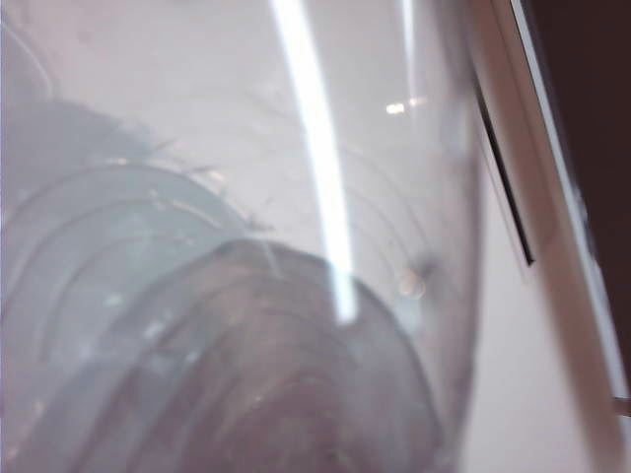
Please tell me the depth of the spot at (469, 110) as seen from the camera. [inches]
about 15.5 in
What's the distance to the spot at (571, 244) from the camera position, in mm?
about 546 mm
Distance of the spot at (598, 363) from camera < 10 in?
no
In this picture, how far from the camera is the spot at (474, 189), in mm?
about 393 mm
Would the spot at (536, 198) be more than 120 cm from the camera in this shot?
no
